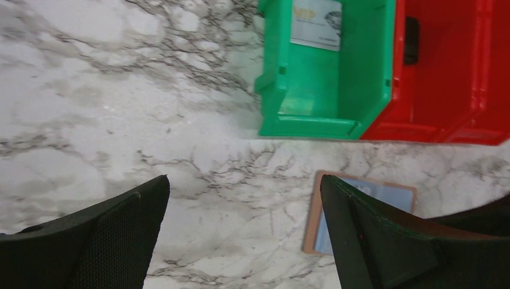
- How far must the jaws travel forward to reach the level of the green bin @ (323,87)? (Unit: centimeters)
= 18.1
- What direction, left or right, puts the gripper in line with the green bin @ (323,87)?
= right
